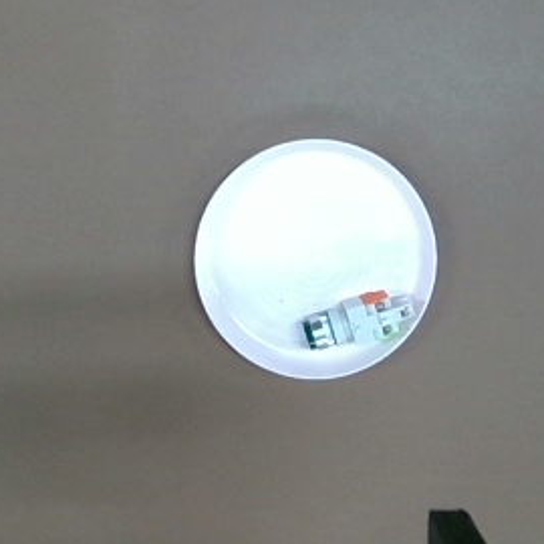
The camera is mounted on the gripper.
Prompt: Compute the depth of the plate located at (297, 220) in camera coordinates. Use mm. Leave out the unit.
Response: 608

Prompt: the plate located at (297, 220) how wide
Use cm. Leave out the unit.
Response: 18.8

